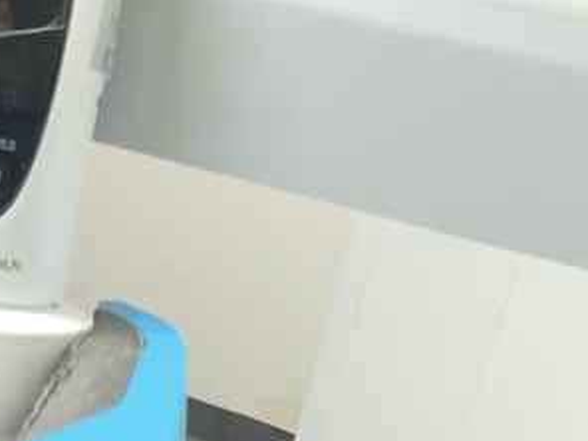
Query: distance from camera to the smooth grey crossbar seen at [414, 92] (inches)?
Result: 7.0 in
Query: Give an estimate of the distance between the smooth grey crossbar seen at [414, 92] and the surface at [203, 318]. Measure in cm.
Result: 89.0 cm
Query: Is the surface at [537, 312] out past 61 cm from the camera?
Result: nope
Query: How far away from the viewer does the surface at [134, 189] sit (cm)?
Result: 104.4 cm
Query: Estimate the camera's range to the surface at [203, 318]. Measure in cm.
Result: 104.5 cm
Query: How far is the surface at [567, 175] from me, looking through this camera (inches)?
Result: 6.8 in
